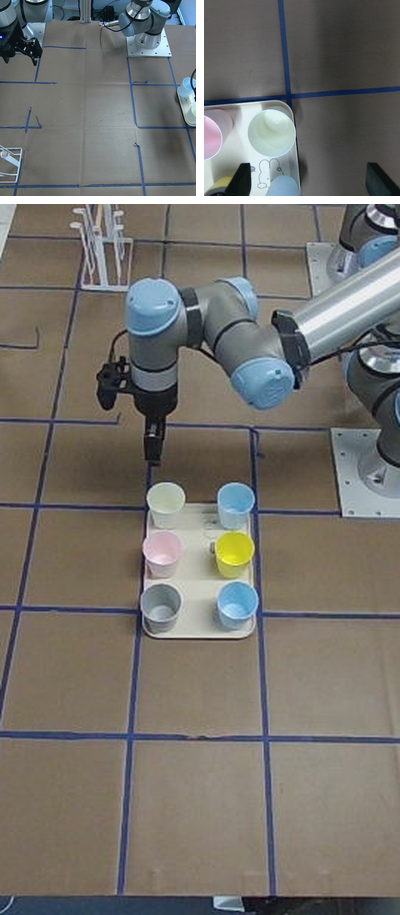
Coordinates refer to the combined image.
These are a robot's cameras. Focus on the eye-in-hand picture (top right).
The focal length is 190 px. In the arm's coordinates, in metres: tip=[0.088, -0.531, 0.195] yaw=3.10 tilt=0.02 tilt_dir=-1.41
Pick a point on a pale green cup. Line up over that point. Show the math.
Pale green cup: pixel (271, 132)
Where the gripper would land: (303, 117)
Offset right in the image ≈ -0.063 m
Offset up in the image ≈ -0.030 m
Image right, in the arm's axes = (cos(yaw), sin(yaw)) = (cos(3.10), sin(3.10)) = (-0.999, 0.042)
Image up, in the arm's axes = (-sin(yaw), cos(yaw)) = (-0.042, -0.999)
Move = offset right × image right + offset up × image up = -0.063 × (-0.999, 0.042) + (-0.030) × (-0.042, -0.999) = (0.064, 0.027) m
Goal = tip + move = (0.088, -0.531) + (0.064, 0.027) = (0.152, -0.504) m
Distance to move = √(0.064² + 0.027²) = 0.069 m
Lined up before the move (within 0.02 m)? 0.069 ≥ 0.02, so no
